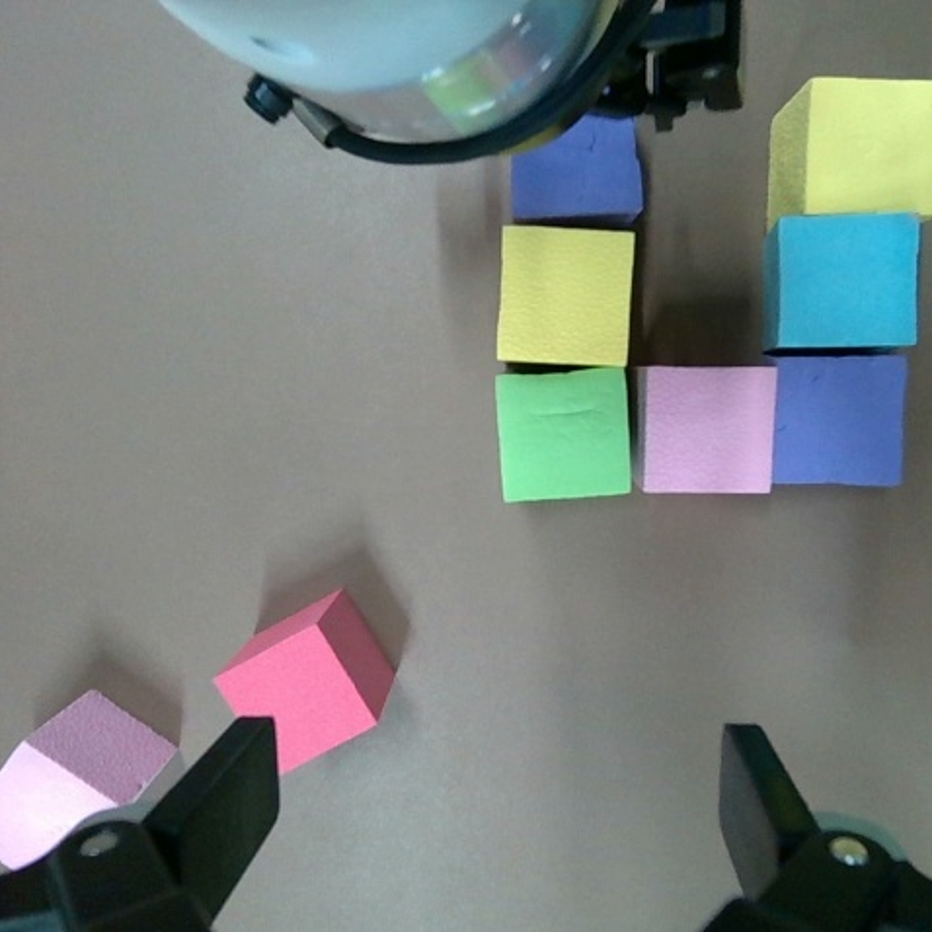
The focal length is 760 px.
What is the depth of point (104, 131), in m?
0.39
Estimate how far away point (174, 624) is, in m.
0.43
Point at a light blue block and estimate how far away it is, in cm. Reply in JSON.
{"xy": [839, 271], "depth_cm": 34.1}
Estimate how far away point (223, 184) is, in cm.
39.0
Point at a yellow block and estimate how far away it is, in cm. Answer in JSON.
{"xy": [856, 141], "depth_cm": 33.6}
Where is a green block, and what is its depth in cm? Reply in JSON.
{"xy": [562, 420], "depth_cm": 35.1}
